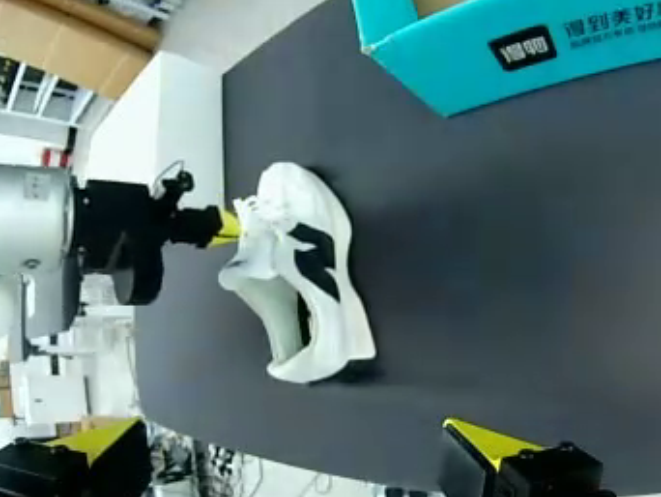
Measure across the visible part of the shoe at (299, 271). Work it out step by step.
Physical size ≈ 14.7 cm
Opposite edges: (222, 286), (346, 262)
Size in pixels = √((346 − 222)² + (286 − 262)²) = 126 px
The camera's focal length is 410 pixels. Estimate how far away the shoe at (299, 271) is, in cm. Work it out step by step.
Distance from the camera = focal length × physical size / size in pixels = 410 × 14.7 / 126 = 47.8 cm
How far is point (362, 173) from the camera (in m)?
0.493
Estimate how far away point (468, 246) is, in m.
0.394
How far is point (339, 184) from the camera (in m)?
0.518
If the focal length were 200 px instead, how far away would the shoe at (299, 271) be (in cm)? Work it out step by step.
Distance from the camera = focal length × physical size / size in pixels = 200 × 14.7 / 126 = 23.3 cm
